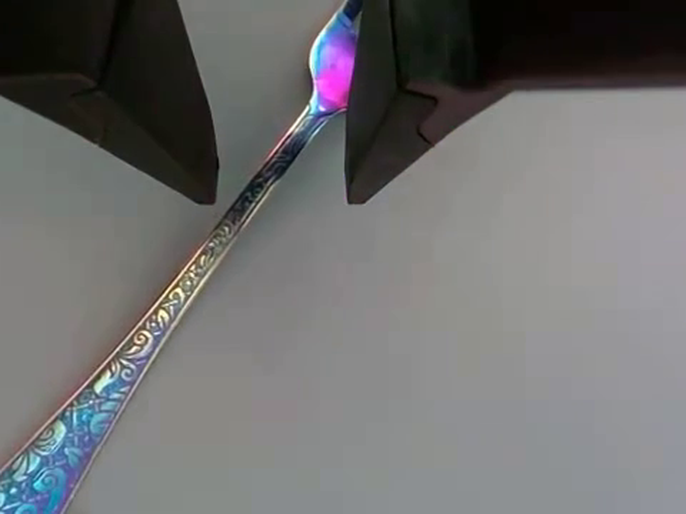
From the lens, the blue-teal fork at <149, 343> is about 4.6 inches away.
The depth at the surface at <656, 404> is 6.0 inches.
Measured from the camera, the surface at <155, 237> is 4.7 inches away.
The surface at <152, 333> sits 4.6 inches from the camera.
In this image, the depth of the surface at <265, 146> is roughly 5.0 inches.
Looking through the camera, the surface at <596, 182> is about 5.9 inches away.
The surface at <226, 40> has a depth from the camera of 5.0 inches.
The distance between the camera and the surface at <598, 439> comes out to 5.8 inches.
